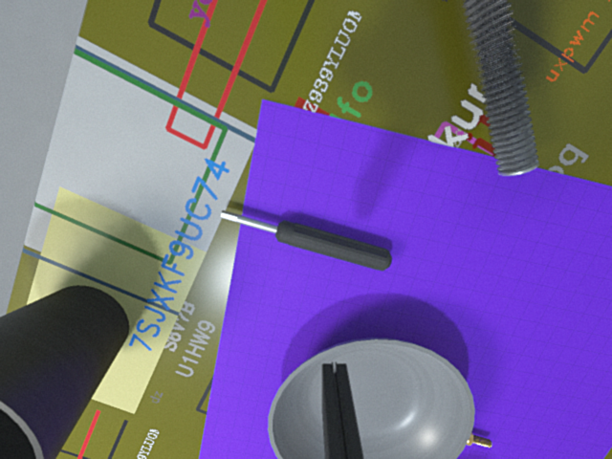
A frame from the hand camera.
the cup at <54, 366> camera distance (cm)	15.1
the screwdriver at <320, 242> camera distance (cm)	18.8
the spot at <122, 273> camera distance (cm)	21.0
